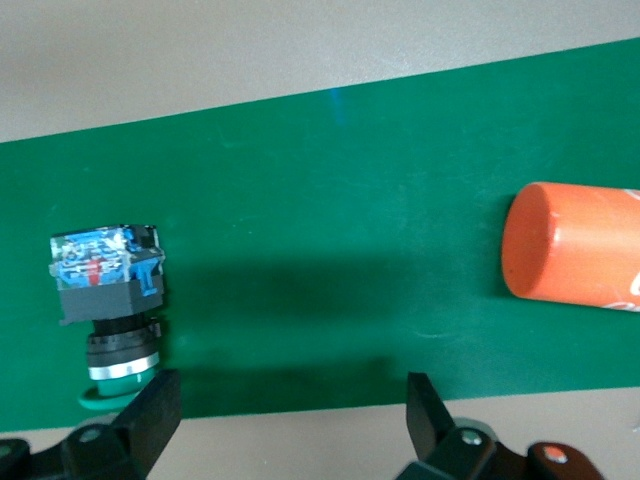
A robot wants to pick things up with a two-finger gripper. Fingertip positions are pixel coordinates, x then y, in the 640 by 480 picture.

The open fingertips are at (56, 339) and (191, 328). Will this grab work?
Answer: Yes

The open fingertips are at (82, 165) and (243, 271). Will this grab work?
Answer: No

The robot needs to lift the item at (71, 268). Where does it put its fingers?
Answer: [[51, 304], [195, 288]]

